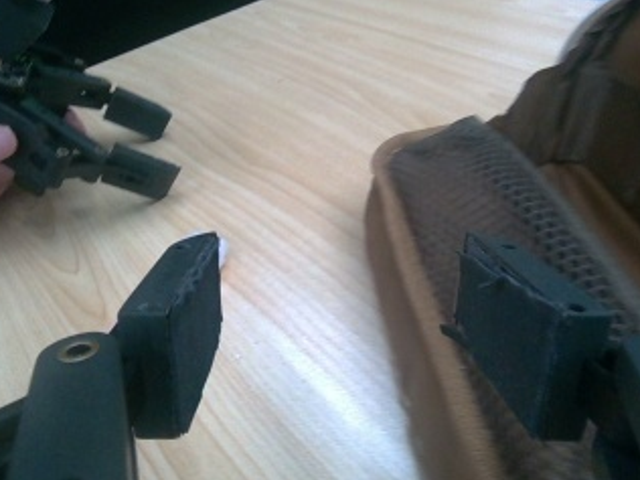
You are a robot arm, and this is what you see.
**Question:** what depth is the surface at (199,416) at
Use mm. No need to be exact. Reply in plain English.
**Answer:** Depth: 170mm.

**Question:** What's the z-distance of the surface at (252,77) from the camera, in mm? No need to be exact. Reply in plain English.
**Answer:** Maybe 374mm.

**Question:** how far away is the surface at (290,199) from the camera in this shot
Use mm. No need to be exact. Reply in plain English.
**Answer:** Around 257mm.

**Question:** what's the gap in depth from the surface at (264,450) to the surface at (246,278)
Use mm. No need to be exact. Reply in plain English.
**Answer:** The surface at (246,278) sits 58mm further back.

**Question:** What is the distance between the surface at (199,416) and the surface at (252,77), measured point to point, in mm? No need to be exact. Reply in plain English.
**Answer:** approx 291mm

